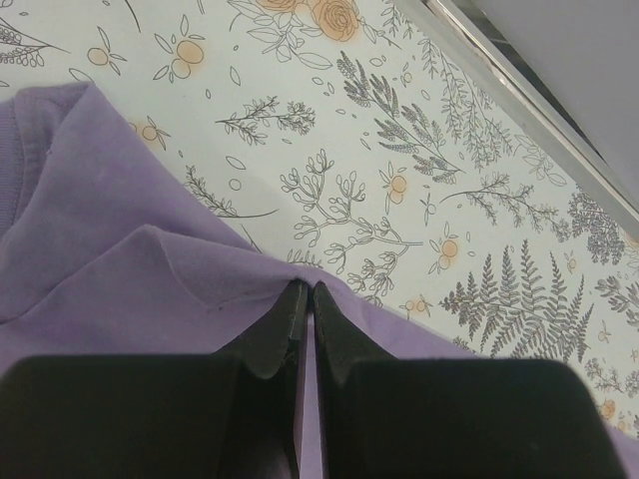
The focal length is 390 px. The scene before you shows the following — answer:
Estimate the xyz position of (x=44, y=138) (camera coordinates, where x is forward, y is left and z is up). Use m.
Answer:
(0.168, 0.116, 0.045)

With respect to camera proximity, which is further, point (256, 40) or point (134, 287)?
point (256, 40)

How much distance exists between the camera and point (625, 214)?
1.088 feet

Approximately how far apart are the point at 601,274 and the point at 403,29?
0.26 m

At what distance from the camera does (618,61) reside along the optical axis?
0.844 ft

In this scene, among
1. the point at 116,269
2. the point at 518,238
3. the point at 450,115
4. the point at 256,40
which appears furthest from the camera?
the point at 518,238

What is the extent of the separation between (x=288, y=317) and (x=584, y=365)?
32.4cm

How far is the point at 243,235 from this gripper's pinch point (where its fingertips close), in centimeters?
7.2

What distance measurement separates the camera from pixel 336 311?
0.11 m

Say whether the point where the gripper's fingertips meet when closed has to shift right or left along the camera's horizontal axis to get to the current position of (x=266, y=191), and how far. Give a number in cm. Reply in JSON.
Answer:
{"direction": "left", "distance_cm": 2.3}

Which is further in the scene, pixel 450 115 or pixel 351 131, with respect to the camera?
pixel 450 115

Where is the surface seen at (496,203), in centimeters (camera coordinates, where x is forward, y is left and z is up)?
(27.4, -13.0, 2.8)

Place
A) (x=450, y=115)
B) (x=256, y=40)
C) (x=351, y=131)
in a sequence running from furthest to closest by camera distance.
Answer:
(x=450, y=115) → (x=351, y=131) → (x=256, y=40)

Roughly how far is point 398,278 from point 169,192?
0.14 metres

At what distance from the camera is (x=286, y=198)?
216mm

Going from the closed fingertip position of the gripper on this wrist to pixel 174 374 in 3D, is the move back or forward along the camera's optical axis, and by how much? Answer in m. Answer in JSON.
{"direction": "back", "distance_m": 0.117}

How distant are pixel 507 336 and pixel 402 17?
229 millimetres

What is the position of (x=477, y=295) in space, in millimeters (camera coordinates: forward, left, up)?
(271, -115, -37)

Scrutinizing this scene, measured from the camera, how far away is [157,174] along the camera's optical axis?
18.4cm

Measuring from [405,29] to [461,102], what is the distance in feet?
0.20

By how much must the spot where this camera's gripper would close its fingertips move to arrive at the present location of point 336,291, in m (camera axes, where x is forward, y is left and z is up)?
(0.075, -0.016, -0.010)

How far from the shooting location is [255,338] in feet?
0.29

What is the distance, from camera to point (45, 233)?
0.17m

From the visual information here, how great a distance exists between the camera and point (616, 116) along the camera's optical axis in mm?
293

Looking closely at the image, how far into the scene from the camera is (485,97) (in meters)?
0.27

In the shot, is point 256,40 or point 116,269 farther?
point 256,40

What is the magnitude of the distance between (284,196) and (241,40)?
84mm
